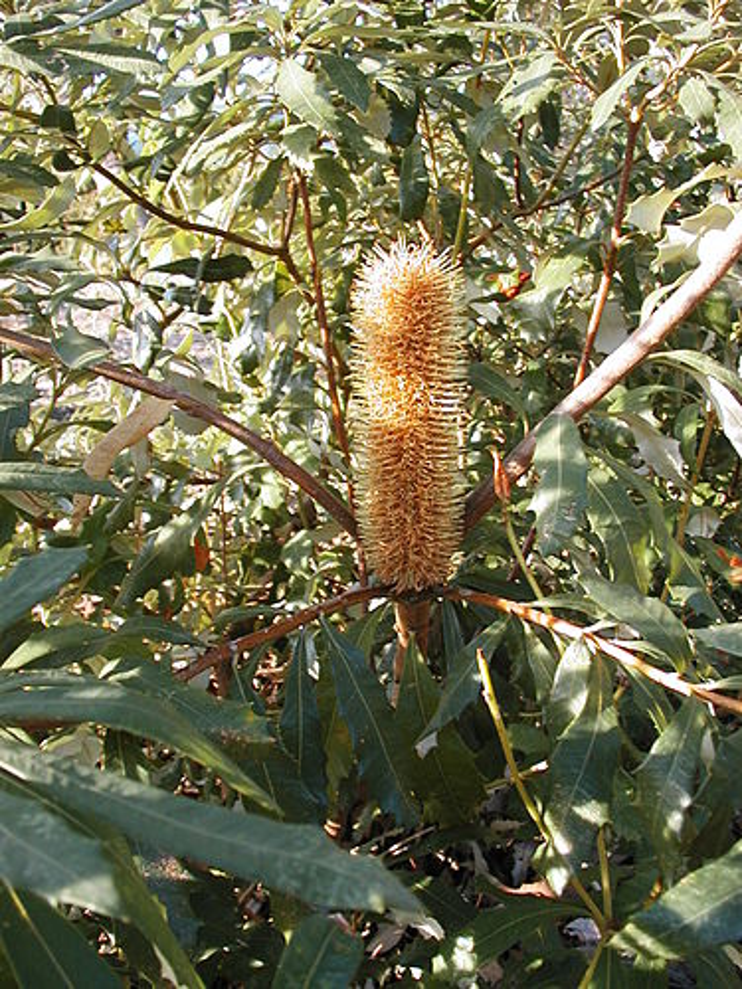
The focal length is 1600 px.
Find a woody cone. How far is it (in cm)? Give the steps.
Position in the image: (408, 420)
Edges: (400, 673), (404, 242)
Apparent size = √((404 − 400)² + (673 − 242)²) = 431 px
Real size ≈ 20.2 cm
Depth = focal length × real size / apparent size = 1600 × 20.2 / 431 = 75.0 cm
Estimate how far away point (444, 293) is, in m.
0.74
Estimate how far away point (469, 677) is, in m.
0.67
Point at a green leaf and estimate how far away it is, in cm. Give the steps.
Position in the image: (584, 776)
Edges: (560, 891), (604, 661)
Apparent size = √((604 − 560)² + (891 − 661)²) = 234 px
Real size ≈ 8.9 cm
Depth = focal length × real size / apparent size = 1600 × 8.9 / 234 = 60.9 cm
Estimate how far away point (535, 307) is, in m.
0.85
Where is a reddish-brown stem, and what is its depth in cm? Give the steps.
Position in the image: (329, 355)
Edges: (301, 173), (365, 580)
Apparent size = √((365 − 301)² + (580 − 173)²) = 412 px
Real size ≈ 22.1 cm
Depth = focal length × real size / apparent size = 1600 × 22.1 / 412 = 85.8 cm
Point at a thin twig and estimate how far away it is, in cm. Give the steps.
Position in the image: (523, 786)
Edges: (477, 649), (602, 930)
Apparent size = √((602 − 477)² + (930 − 649)²) = 308 px
Real size ≈ 12.3 cm
Depth = focal length × real size / apparent size = 1600 × 12.3 / 308 = 63.9 cm
